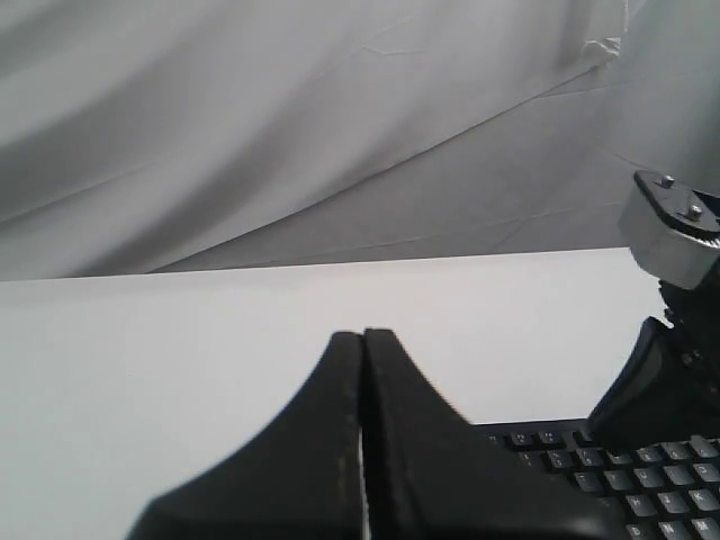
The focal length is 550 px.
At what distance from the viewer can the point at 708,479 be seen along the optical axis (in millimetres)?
240

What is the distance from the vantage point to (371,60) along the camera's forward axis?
25.59 inches

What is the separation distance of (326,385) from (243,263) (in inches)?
28.38

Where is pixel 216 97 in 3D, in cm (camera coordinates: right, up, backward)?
(-17.4, 18.2, -68.4)

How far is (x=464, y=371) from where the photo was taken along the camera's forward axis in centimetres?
34.5

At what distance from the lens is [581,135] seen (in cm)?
69.5

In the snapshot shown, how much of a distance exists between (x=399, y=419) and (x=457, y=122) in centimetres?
64.1

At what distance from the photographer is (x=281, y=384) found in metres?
0.362

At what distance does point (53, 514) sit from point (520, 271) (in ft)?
1.134

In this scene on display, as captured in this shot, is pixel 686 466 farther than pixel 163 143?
No

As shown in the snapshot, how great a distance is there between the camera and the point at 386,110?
675 mm

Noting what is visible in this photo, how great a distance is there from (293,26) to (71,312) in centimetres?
39.1

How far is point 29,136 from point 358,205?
424mm

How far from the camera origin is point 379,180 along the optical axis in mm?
725

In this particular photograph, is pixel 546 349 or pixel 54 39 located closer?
pixel 546 349

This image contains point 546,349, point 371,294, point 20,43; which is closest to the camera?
point 546,349

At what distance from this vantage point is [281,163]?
72.1 centimetres

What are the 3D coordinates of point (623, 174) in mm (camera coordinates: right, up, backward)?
(344, 91, -722)

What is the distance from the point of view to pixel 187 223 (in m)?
0.768

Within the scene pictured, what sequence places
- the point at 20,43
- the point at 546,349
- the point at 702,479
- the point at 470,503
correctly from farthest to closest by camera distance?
the point at 20,43 → the point at 546,349 → the point at 702,479 → the point at 470,503

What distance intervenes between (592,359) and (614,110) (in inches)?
17.50

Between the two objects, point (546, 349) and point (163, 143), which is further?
point (163, 143)

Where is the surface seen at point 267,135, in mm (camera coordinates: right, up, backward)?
(-115, 139, -704)
